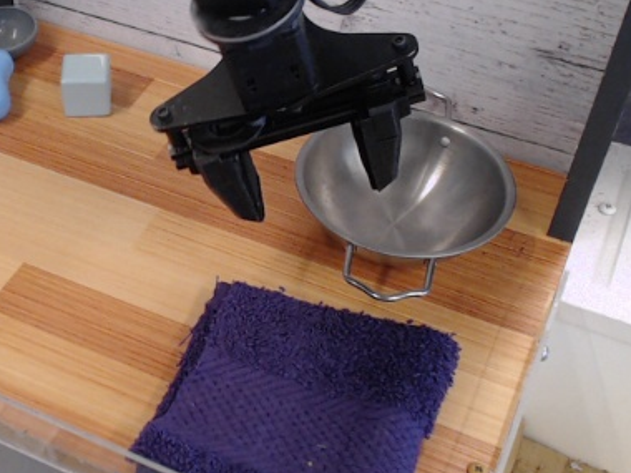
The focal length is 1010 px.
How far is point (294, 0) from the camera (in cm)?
33.3
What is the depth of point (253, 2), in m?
0.330
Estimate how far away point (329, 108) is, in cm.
38.6
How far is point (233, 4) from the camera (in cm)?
33.2
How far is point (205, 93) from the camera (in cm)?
38.6
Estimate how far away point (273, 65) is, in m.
0.355
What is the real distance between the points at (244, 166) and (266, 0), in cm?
9.9
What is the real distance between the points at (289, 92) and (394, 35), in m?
0.045
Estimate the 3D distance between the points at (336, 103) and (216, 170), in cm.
5.2
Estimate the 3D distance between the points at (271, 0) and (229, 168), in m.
0.083
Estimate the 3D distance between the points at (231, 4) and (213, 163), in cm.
7.6
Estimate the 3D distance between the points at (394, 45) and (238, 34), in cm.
6.9
